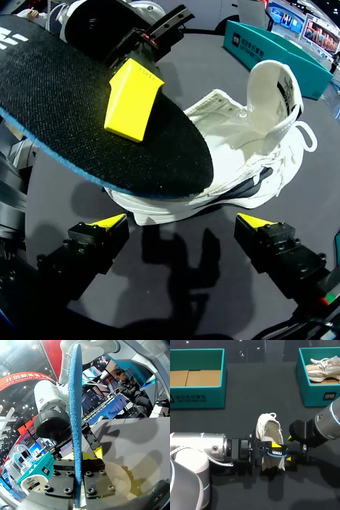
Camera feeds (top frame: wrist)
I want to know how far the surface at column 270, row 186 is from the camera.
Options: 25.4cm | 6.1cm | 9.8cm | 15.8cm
15.8cm
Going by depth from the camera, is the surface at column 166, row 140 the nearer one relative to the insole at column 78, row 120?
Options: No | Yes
No
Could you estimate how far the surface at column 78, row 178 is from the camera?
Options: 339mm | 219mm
219mm
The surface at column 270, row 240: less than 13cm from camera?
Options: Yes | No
Yes
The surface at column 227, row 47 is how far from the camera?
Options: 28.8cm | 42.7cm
42.7cm
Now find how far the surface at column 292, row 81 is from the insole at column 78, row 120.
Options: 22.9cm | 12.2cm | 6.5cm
12.2cm
